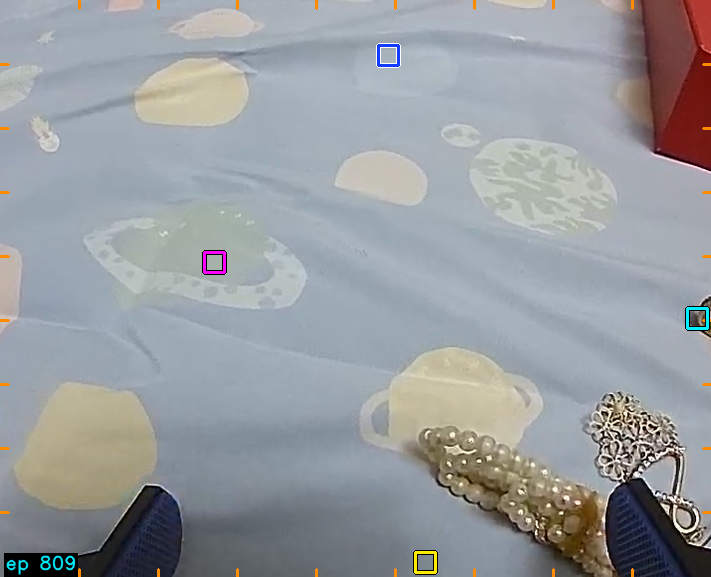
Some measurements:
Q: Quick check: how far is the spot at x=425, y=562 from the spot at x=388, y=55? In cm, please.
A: 20.3 cm
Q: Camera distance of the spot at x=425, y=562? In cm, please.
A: 12.4 cm
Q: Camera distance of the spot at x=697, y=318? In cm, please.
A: 16.8 cm
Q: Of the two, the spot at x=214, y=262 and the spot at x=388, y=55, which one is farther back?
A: The spot at x=388, y=55
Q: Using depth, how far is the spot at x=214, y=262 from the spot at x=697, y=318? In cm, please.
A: 14.6 cm
